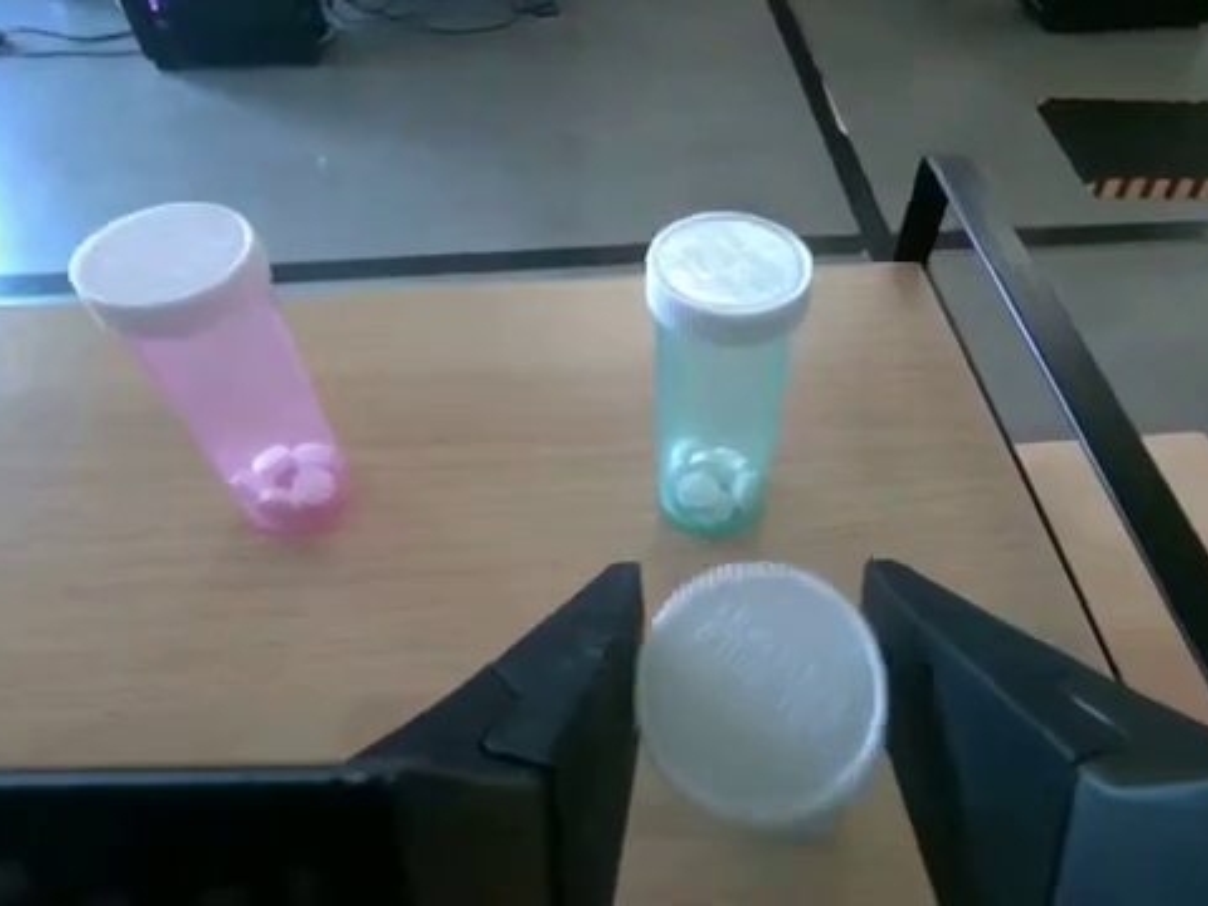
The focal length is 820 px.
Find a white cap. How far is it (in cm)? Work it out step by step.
Location: (726, 262)
Endpoints: (648, 278), (811, 278)
Size in pixels = 811 - 648 = 163 px
Real size: about 2.5 cm
Depth = focal length * real size / size in pixels = 820 * 2.5 / 163 = 12.6 cm
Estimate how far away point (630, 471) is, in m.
0.18
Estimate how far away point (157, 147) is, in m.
2.13
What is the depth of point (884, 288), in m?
0.22
